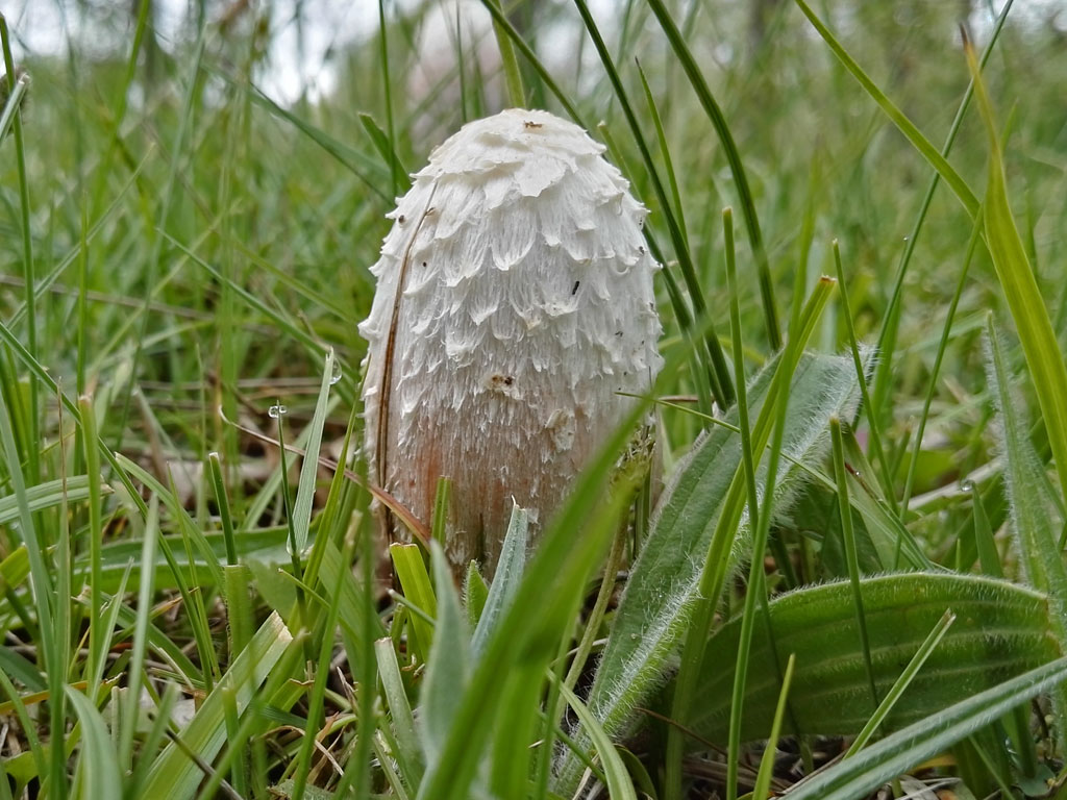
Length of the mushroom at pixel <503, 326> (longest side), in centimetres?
My estimate is 9.1 cm.
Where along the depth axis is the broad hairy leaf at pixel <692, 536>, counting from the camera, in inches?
Maybe 8.7 in.
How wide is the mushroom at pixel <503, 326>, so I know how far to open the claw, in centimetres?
About 5.7 cm across.
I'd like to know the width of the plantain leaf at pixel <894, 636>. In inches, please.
That'd be about 0.9 in.
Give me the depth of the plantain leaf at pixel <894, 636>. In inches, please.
It's 7.9 in away.
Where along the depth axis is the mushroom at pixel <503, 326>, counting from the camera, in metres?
Roughly 0.241 m from the viewpoint.
